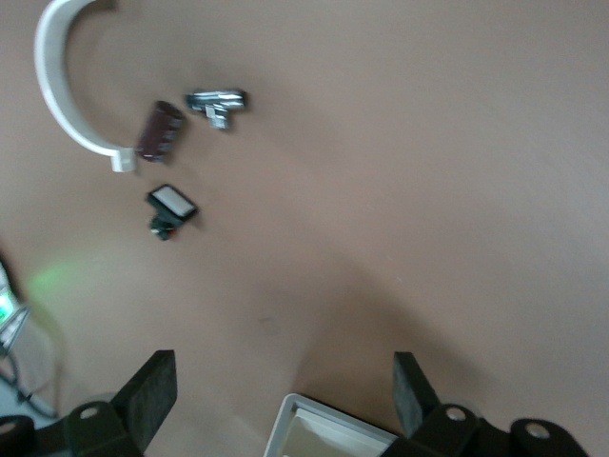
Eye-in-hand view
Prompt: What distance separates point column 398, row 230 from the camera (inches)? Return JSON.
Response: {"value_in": 14.9}

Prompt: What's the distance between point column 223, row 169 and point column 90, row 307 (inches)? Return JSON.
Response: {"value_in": 12.7}

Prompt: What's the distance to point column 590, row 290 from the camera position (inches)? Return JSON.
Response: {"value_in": 13.7}

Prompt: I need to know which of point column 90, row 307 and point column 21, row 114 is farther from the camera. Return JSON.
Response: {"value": "point column 90, row 307"}

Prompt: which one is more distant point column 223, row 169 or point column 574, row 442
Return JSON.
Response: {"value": "point column 223, row 169"}

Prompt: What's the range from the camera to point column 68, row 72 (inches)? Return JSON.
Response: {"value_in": 16.3}

